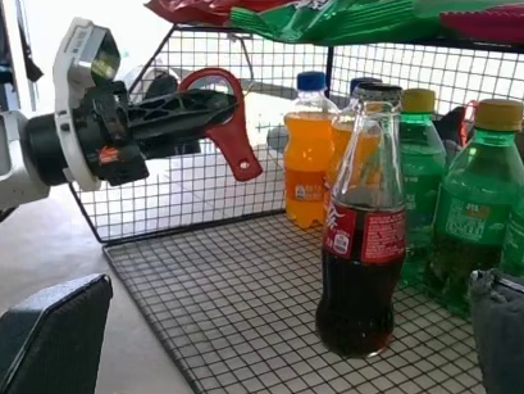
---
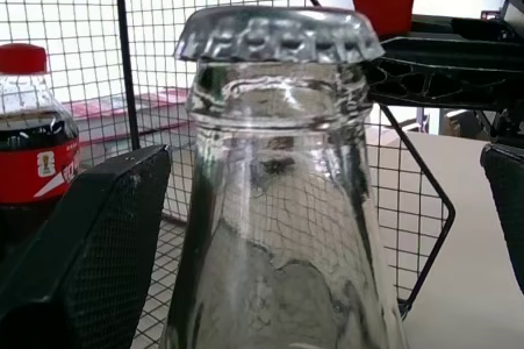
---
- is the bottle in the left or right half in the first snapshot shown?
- right
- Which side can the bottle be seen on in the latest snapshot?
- left
